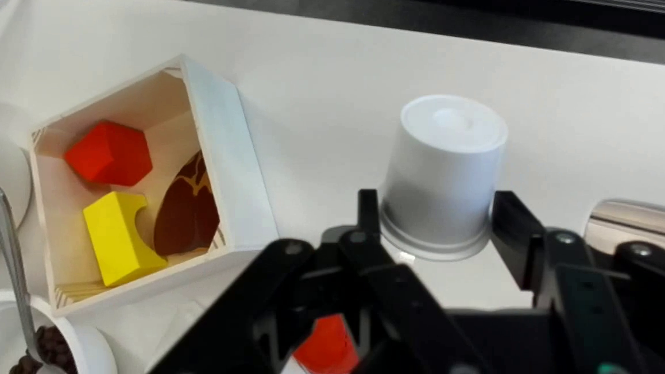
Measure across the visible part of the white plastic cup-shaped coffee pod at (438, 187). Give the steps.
Actual span ≈ 6.0 cm
Opposite edges: (425, 258), (456, 96)
Span in the image = sqrt((456 - 425)^2 + (258 - 96)^2) = 165 px
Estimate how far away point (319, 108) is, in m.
0.307
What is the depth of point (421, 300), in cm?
9.1
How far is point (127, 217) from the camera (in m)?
0.305
